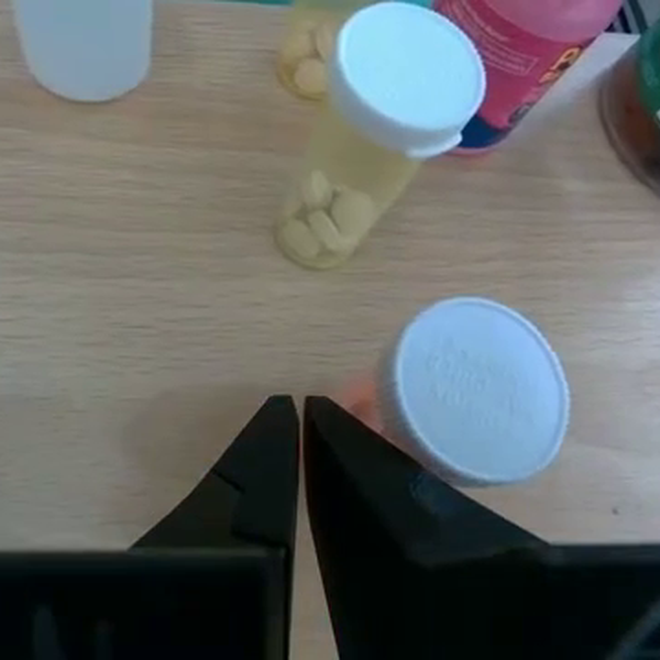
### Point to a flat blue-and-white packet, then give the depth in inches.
I can't find the flat blue-and-white packet in this picture.

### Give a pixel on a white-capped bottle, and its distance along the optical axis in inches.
(477,389), 3 in

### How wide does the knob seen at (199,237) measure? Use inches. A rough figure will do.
There isn't a knob in this view.

